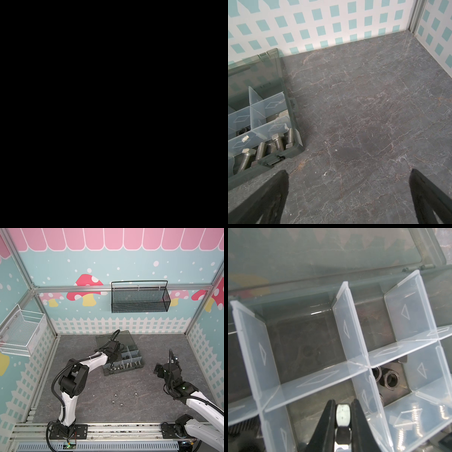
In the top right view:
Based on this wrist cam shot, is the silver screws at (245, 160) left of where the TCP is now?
yes

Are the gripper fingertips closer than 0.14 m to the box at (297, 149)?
no

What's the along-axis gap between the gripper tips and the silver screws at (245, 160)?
The fingertips would draw even with the silver screws at (245, 160) after a forward move of 4.8 in.

